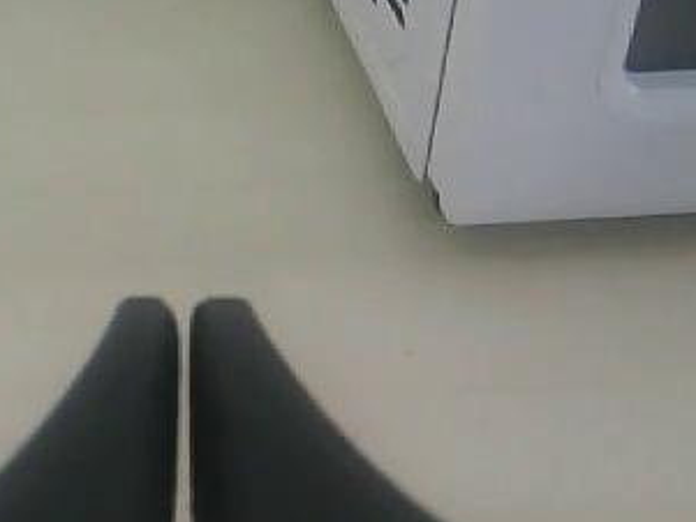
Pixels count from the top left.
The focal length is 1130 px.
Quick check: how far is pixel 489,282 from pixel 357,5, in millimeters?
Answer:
approx. 164 millimeters
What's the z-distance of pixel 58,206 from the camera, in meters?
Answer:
approx. 0.442 meters
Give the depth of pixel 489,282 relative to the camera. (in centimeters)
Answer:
approx. 43.1 centimeters
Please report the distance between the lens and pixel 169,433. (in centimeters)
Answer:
approx. 8.9 centimeters
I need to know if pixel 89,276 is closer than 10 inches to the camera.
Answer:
no
